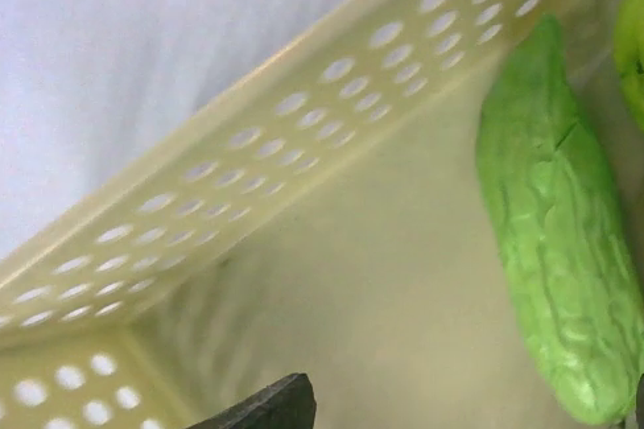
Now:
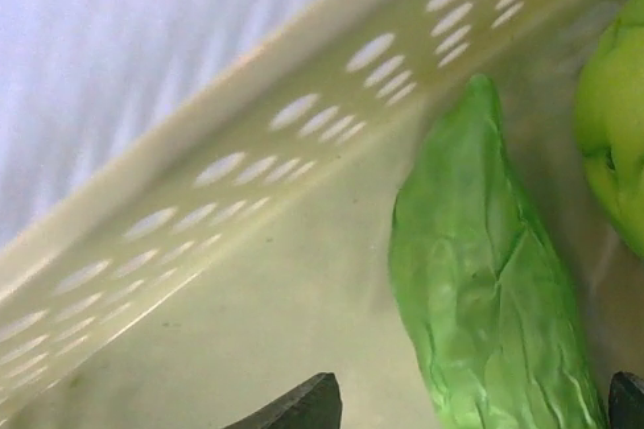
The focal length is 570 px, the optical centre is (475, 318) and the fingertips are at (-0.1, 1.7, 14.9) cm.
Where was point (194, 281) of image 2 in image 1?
[320, 185]
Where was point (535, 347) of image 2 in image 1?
[582, 206]
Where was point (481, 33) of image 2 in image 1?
out of view
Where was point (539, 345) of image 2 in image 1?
[586, 204]
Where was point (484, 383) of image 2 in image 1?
[543, 230]
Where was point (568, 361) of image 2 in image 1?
[608, 223]
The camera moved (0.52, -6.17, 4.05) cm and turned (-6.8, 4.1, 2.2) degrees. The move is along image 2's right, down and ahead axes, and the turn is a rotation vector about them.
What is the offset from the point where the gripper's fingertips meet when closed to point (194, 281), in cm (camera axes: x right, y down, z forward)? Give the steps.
Same point in image 1: (320, 185)
Lens distortion: small
Without the rotation = (320, 185) rotated by (6.8, -4.1, -2.2) degrees = (262, 115)
Parallax in y = 115 - 281 = -166 px
Pixels from centre = 115 - 318 = -203 px
Depth = (focal length * move down - pixels from centre * move ahead) / parallax = (570 * (-6.17) - (-203) * 4.05) / (-166) = (-3516.9 - (-822.15)) / (-166) = -2694.75 / (-166) = 16.2 cm
Right of the camera = (x - centre x) * depth / focal length = (194 - 475) * 16.2 / 570 = -8.0 cm
Down from the camera = (y - centre y) * depth / focal length = (281 - 318) * 16.2 / 570 = -1.1 cm
Offset = (right, down, depth) - fingertips = (-8.0, -1.1, 16.2) - (-0.1, 1.7, 14.9) = (-7.9, -2.8, 1.3) cm
Between the fingers? no
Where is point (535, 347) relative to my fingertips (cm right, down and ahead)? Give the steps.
Same point in image 1: (582, 206)
Lens distortion: small
Without the rotation = (582, 206) rotated by (6.8, -4.1, -2.2) degrees = (537, 132)
Parallax in y = 132 - 347 = -215 px
Pixels from centre = 132 - 318 = -186 px
Depth = (focal length * move down - pixels from centre * move ahead) / parallax = (570 * (-6.17) - (-186) * 4.05) / (-215) = (-3516.9 - (-753.3)) / (-215) = -2763.6 / (-215) = 12.9 cm
Right of the camera = (x - centre x) * depth / focal length = (535 - 475) * 12.9 / 570 = 1.4 cm
Down from the camera = (y - centre y) * depth / focal length = (347 - 318) * 12.9 / 570 = 0.7 cm
Offset = (right, down, depth) - fingertips = (1.4, 0.7, 12.9) - (-0.1, 1.7, 14.9) = (1.5, -1.0, -2.0) cm
Between the fingers? no
